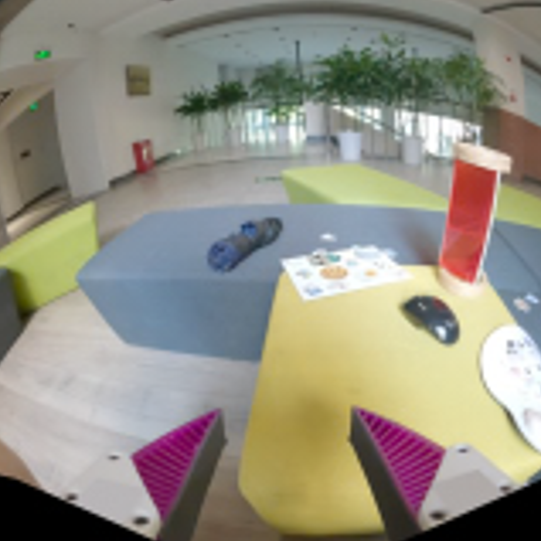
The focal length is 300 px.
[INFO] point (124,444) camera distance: 66.1 cm
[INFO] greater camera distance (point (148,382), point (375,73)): point (375,73)
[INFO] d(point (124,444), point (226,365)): 41.4 cm
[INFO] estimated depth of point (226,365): 90.5 cm
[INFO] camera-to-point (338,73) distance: 326.6 cm
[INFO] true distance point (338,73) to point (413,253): 373.6 cm
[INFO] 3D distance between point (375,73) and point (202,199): 287.2 cm
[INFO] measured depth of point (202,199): 271.7 cm
